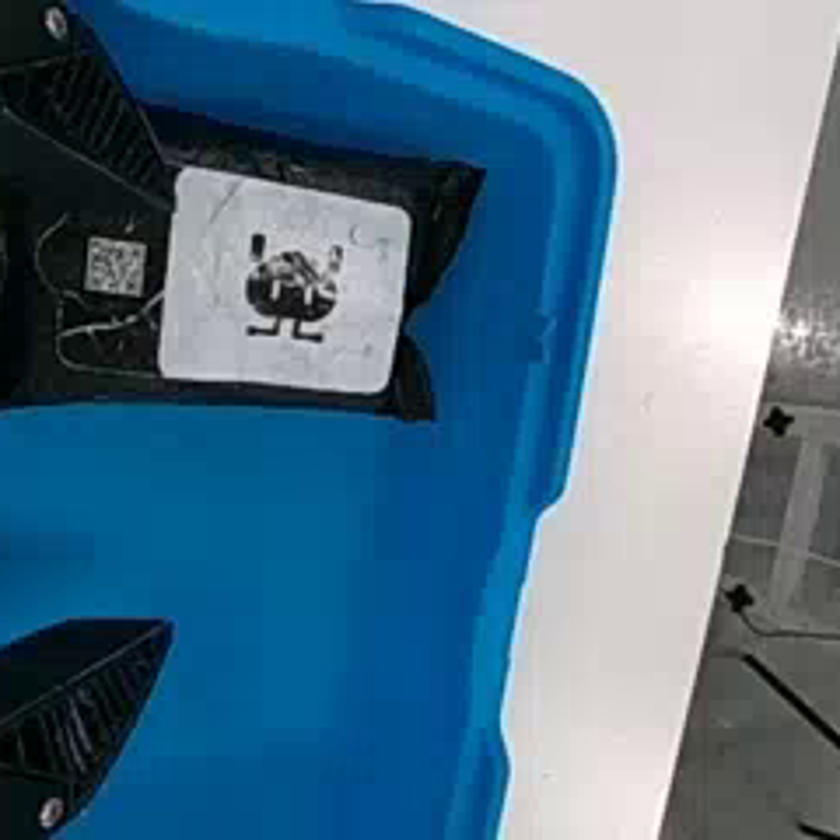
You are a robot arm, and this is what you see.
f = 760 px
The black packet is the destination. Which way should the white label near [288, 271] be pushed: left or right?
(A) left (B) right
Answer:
(A) left
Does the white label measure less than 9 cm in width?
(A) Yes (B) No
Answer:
(A) Yes
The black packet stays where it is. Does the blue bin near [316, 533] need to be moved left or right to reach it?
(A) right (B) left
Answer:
(B) left
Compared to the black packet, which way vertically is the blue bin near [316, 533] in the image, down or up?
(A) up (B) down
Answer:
(B) down
